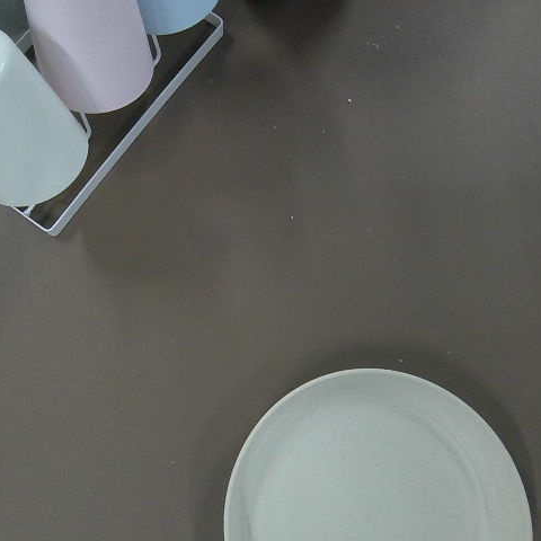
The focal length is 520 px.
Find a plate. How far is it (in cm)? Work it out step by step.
Pixel: (369, 455)
Endpoints: (239, 454), (508, 454)
Apparent size = 508 - 239 = 269 px
Actual size ≈ 18.2 cm
Depth = focal length * actual size / apparent size = 520 * 18.2 / 269 = 35.2 cm
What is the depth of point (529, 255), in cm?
39.7
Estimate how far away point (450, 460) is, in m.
0.366
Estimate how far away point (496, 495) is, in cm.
35.4
